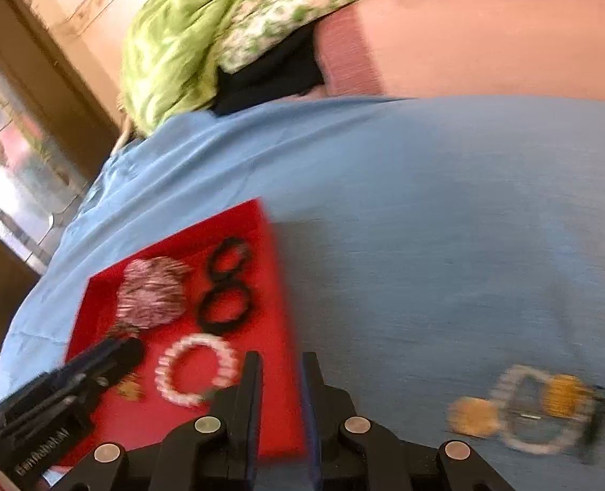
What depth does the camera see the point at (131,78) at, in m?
0.624 m

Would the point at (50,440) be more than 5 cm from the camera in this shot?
yes

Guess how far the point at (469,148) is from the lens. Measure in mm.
316 mm

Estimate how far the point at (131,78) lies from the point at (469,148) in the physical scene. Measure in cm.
71.4 cm

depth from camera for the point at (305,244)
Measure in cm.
30.5 cm

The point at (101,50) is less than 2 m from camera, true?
yes

